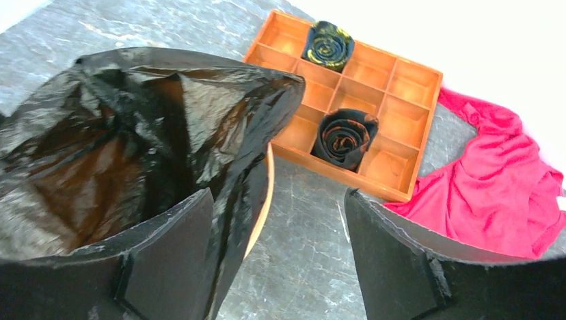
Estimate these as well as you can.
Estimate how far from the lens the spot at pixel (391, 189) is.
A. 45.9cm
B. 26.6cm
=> A. 45.9cm
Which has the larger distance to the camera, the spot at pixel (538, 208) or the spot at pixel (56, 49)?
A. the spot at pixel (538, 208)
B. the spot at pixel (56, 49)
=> B. the spot at pixel (56, 49)
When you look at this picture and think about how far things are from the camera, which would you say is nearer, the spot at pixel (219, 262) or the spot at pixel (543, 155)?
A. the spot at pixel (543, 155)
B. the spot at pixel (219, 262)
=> B. the spot at pixel (219, 262)
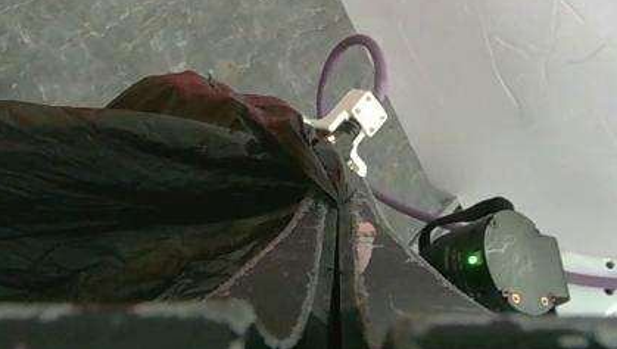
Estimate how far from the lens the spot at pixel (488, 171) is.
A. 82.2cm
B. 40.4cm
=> A. 82.2cm
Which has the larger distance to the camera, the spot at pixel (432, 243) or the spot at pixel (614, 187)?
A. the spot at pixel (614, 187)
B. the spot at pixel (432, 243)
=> A. the spot at pixel (614, 187)
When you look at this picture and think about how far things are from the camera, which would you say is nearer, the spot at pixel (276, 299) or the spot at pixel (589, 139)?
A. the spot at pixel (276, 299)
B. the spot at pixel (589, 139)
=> A. the spot at pixel (276, 299)
